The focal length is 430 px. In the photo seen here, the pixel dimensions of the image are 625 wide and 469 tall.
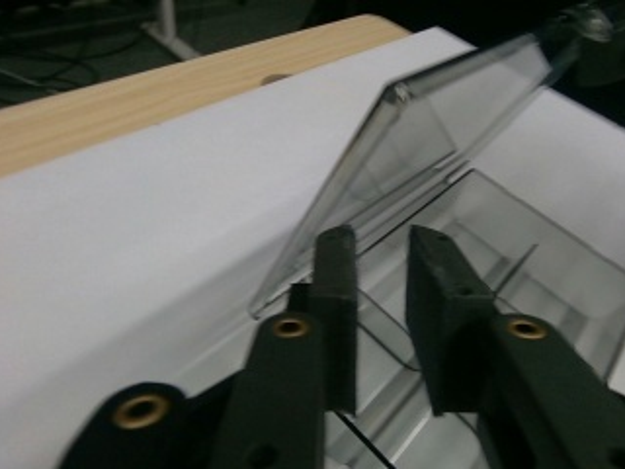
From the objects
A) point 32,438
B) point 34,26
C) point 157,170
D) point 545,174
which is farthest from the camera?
point 34,26

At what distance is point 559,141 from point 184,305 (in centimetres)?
37.9

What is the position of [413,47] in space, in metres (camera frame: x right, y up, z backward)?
(0.118, 0.217, -0.485)

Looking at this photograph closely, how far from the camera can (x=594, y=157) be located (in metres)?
0.392

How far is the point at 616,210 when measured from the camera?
0.342 metres

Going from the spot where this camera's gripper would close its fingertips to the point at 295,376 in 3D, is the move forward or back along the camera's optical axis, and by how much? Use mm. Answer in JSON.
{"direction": "back", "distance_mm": 51}

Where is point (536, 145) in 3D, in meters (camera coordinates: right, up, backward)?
(0.213, 0.085, -0.388)

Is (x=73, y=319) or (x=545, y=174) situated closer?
(x=73, y=319)

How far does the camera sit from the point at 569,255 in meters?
0.248

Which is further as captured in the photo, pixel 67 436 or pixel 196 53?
pixel 196 53

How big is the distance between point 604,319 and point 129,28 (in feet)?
6.337

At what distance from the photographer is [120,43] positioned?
1.641 m

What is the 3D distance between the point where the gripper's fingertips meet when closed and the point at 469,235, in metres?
0.204

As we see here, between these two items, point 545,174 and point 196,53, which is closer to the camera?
point 545,174

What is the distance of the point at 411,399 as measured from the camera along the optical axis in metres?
0.210

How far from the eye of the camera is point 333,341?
0.080 m

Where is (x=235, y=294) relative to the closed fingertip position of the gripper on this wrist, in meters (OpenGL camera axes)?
(-0.060, -0.025, -0.124)

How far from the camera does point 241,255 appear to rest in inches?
10.01

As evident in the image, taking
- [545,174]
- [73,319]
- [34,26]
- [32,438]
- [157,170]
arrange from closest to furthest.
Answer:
1. [32,438]
2. [73,319]
3. [157,170]
4. [545,174]
5. [34,26]

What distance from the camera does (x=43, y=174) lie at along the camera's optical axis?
272mm

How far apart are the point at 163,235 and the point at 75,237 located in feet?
0.150

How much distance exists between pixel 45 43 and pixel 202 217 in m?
1.680

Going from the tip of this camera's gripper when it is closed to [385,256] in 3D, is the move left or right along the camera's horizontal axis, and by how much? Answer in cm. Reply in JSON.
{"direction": "right", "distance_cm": 2.9}

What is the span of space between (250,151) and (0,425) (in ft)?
0.693

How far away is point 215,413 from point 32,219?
0.769 ft

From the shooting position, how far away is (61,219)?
0.252 metres

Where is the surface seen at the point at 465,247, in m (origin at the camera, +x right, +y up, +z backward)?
(0.106, -0.009, -0.287)
